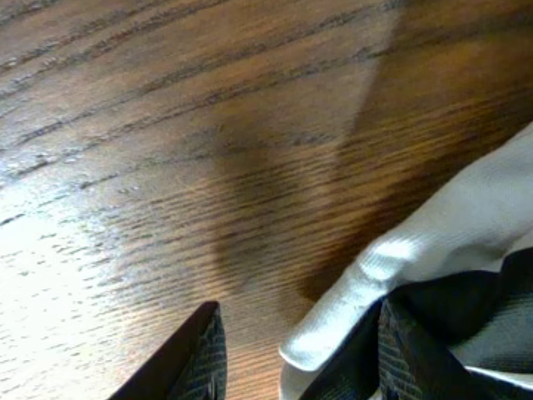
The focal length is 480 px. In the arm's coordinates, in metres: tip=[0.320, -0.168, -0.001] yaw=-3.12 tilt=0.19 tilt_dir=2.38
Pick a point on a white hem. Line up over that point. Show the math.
White hem: pixel (334, 323)
Going straight down, the gripper lands at: (298, 303)
Gap right in the picture ~ 0.006 m
Gap up in the picture ~ -0.001 m
Picture right, in the arm's axes = (cos(yaw), sin(yaw)) = (cos(-3.12), sin(-3.12)) = (-1.000, -0.022)
Picture up, in the arm's axes = (-sin(yaw), cos(yaw)) = (0.022, -1.000)
Move = gap right * picture right + gap up * picture up = 0.006 * (-1.000, -0.022) + (-0.001) * (0.022, -1.000) = (-0.006, 0.001) m
New position = tip + move = (0.320, -0.168) + (-0.006, 0.001) = (0.314, -0.167) m
Length of the move = sqrt((-0.006)**2 + 0.001**2) = 0.006 m
Lined up to begin with (within 0.02 m)? 0.006 < 0.02, so yes
